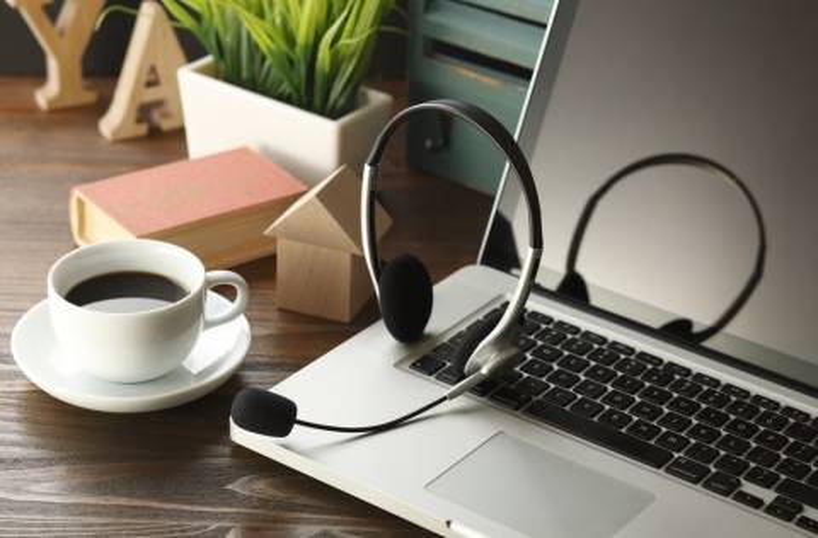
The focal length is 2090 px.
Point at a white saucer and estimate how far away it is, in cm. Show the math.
Position in the image: (135, 395)
Opposite edges: (19, 366), (241, 365)
Span in pixels = sqrt((241 - 19)^2 + (366 - 365)^2) = 222 px
Actual span: about 14.2 cm
Depth = focal length * actual span / span in pixels = 2090 * 14.2 / 222 = 133.7 cm
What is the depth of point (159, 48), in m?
1.683
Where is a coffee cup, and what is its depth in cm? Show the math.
Position in the image: (133, 307)
Opposite edges: (50, 314), (246, 297)
Span in pixels = sqrt((246 - 50)^2 + (314 - 297)^2) = 197 px
Actual span: about 12.5 cm
Depth = focal length * actual span / span in pixels = 2090 * 12.5 / 197 = 132.6 cm
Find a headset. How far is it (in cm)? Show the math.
Position in the image: (418, 293)
Opposite edges: (322, 429), (517, 147)
Span in pixels = sqrt((517 - 322)^2 + (429 - 147)^2) = 343 px
Actual span: about 21.6 cm
Depth = focal length * actual span / span in pixels = 2090 * 21.6 / 343 = 131.6 cm
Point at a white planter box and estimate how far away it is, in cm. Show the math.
Position in the image: (276, 125)
Opposite edges: (183, 108), (372, 142)
Span in pixels = sqrt((372 - 183)^2 + (142 - 108)^2) = 192 px
Actual span: about 14.4 cm
Depth = focal length * actual span / span in pixels = 2090 * 14.4 / 192 = 156.8 cm
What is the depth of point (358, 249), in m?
1.412
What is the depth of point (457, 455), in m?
1.273
